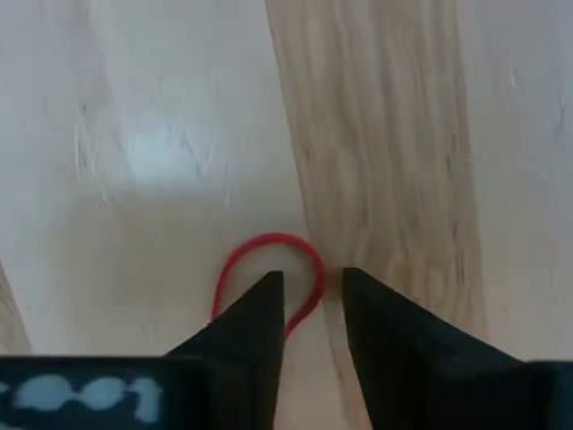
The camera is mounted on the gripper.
camera to pixel (x=84, y=146) distance pls Answer: 96 mm
Tell me the distance from the viewpoint to pixel (x=395, y=306). Answer: 80 mm
In this picture, how far from the camera is pixel (x=374, y=307)? Answer: 81 mm
Tell me the distance from the camera to pixel (x=271, y=57). Answer: 94 mm
Could you estimate how far pixel (x=127, y=284) is from the camera? Answer: 103 mm
What's the straight distance from pixel (x=461, y=232) over to pixel (x=271, y=57)? Answer: 66 mm
Work out how far pixel (x=51, y=105) is from the camera's viewpoint. Answer: 94 mm
What's the depth to pixel (x=461, y=232)? Answer: 102 mm
